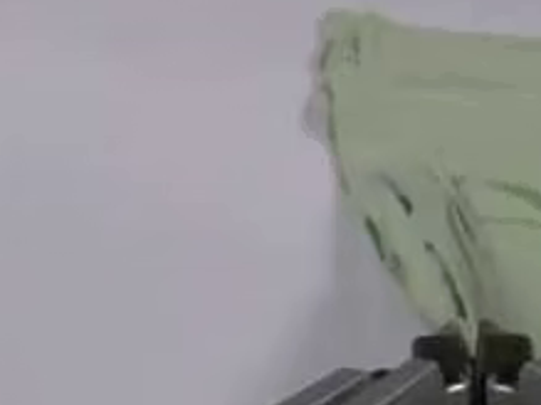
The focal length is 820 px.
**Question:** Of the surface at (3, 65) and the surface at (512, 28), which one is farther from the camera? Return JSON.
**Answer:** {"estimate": "surface at (512, 28)"}

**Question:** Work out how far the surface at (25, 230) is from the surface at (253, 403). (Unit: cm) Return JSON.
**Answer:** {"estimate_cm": 11.4}

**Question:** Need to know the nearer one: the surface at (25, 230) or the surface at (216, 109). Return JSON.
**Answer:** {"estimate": "surface at (25, 230)"}

